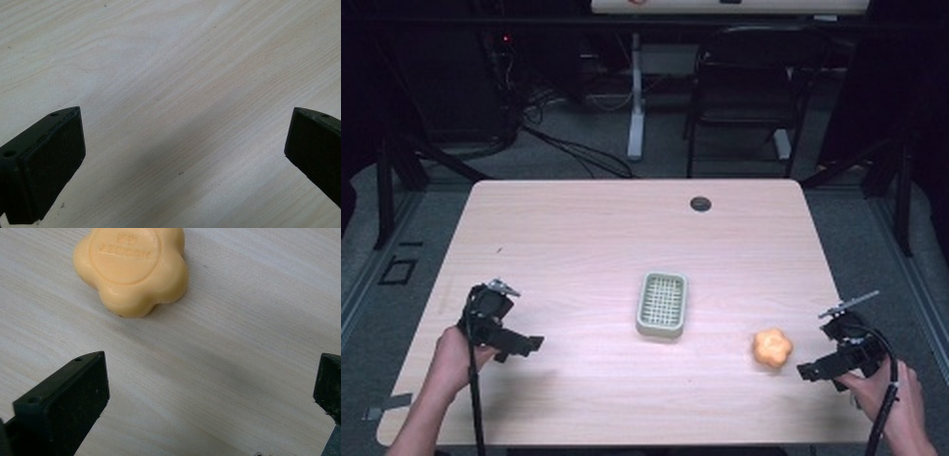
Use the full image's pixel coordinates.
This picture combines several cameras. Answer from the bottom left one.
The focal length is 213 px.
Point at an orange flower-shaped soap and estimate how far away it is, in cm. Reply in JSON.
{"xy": [131, 269], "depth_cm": 10.9}
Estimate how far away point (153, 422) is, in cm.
14.3
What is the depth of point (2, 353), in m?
0.15
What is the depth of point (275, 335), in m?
0.14
